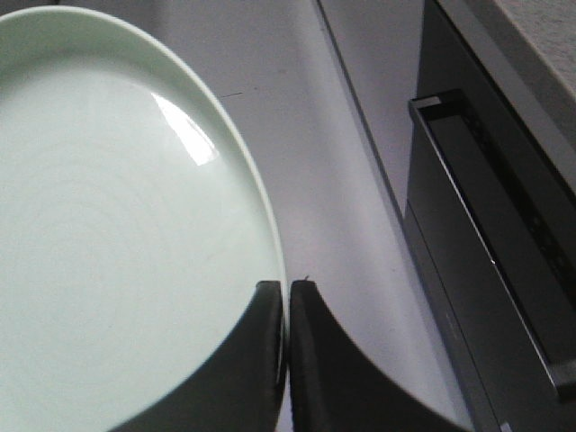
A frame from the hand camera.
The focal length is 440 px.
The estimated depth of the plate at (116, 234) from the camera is 0.157 m.
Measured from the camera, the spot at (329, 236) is 1.256 m away.
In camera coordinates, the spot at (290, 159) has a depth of 1.469 m.
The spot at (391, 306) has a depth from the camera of 1.104 m.
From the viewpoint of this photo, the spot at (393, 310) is 1.095 m away.
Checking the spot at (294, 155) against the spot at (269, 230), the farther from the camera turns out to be the spot at (294, 155).
